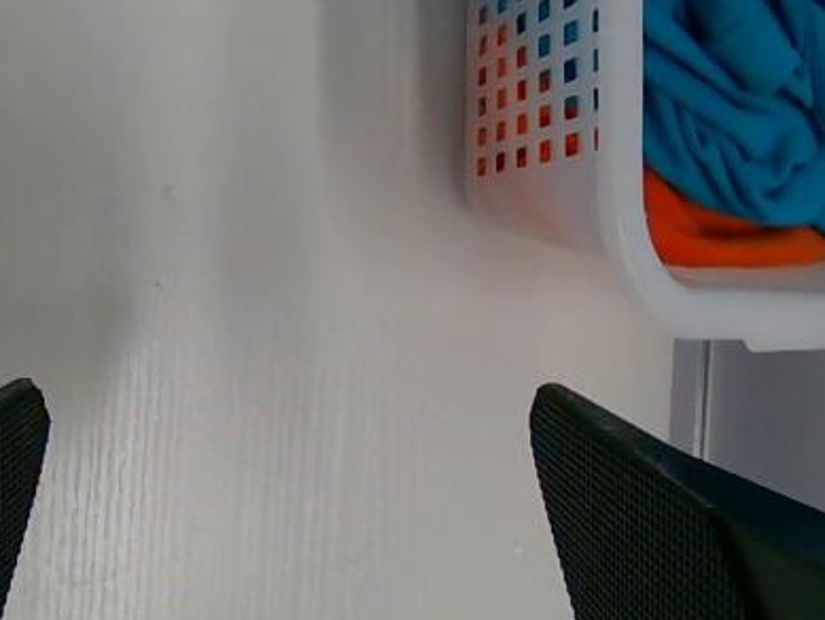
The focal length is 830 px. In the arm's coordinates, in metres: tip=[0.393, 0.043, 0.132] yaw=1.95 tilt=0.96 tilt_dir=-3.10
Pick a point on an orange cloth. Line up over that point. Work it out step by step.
Orange cloth: at (692, 238)
Going straight down, the gripper lands at: (122, 363)
Error right in the picture ≈ 0.165 m
Error up in the picture ≈ 0.041 m
Picture right, in the arm's axes = (cos(yaw), sin(yaw)) = (cos(1.95), sin(1.95)) = (-0.370, 0.929)
Picture up, in the arm's axes = (-sin(yaw), cos(yaw)) = (-0.929, -0.370)
Move = error right · picture right + error up · picture up = 0.165 · (-0.370, 0.929) + 0.041 · (-0.929, -0.370) = (-0.099, 0.138) m
Target = tip + move = (0.393, 0.043) + (-0.099, 0.138) = (0.294, 0.181) m
Length of the move = √((-0.099)² + 0.138²) = 0.170 m
Lined up before moving (within 0.02 m)? 0.170 ≥ 0.02, so no
